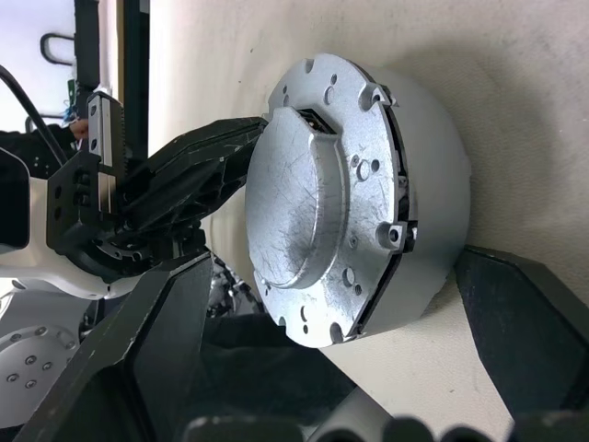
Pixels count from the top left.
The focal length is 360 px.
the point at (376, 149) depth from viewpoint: 0.084 m.
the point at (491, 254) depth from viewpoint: 0.081 m.
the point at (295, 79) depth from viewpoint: 0.115 m.
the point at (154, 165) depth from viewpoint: 0.141 m.
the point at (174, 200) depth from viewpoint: 0.136 m.
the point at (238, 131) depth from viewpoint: 0.134 m.
